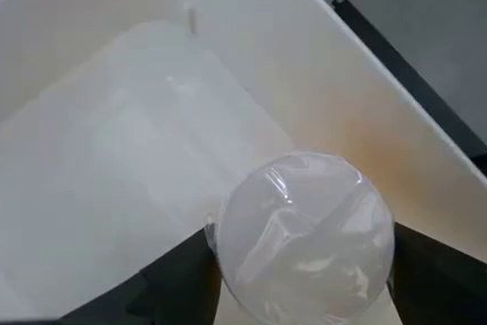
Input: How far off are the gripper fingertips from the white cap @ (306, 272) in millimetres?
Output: I estimate 22 millimetres.
